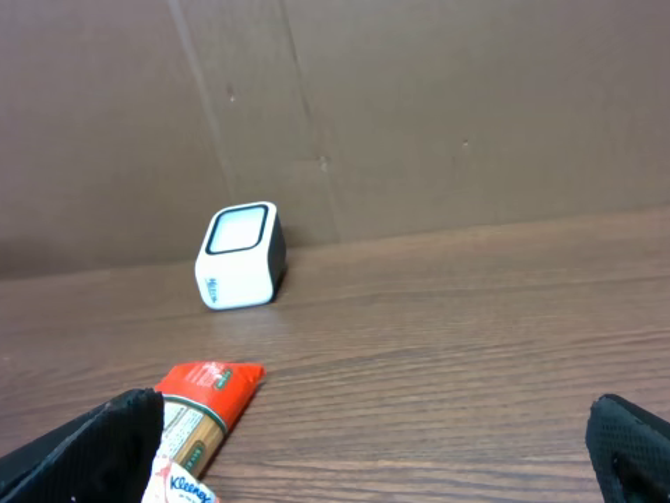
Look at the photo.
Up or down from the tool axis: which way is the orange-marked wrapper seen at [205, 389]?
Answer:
down
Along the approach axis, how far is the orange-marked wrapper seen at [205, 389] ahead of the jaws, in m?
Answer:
0.21 m
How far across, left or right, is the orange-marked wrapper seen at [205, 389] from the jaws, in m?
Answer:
0.13 m left
